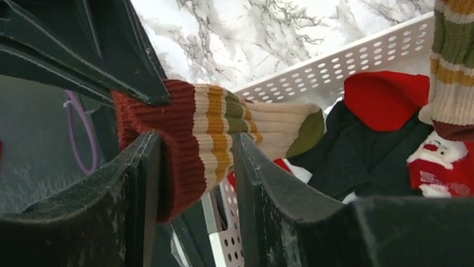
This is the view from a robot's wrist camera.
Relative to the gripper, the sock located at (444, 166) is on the right.
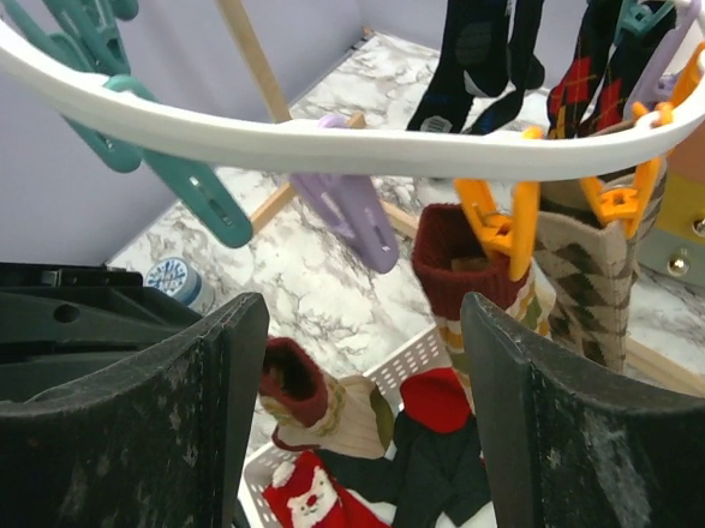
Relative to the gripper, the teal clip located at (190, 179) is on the left.
